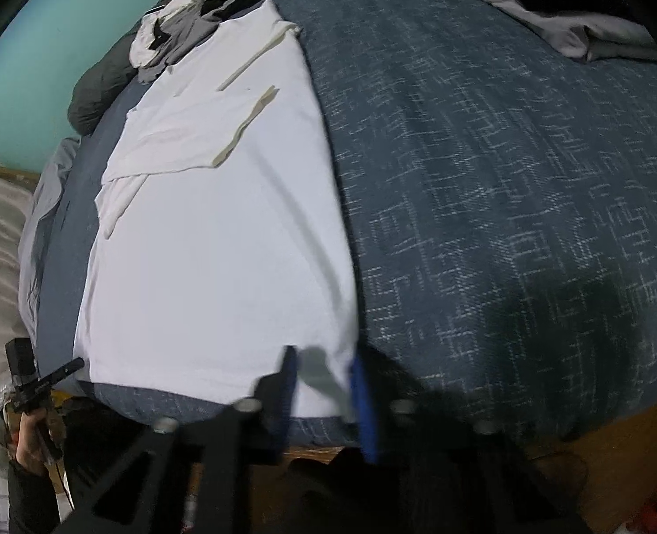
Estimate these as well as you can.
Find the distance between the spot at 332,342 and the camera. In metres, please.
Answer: Somewhere near 0.131 metres.
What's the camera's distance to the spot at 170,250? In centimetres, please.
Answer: Maybe 23.4 centimetres.
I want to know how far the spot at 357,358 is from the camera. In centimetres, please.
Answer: 10.8 centimetres or so.
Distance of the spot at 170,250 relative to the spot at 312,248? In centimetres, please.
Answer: Looks like 16.7 centimetres.
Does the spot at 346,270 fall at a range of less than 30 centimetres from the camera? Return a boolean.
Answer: True
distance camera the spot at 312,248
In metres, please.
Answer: It's roughly 0.151 metres from the lens.
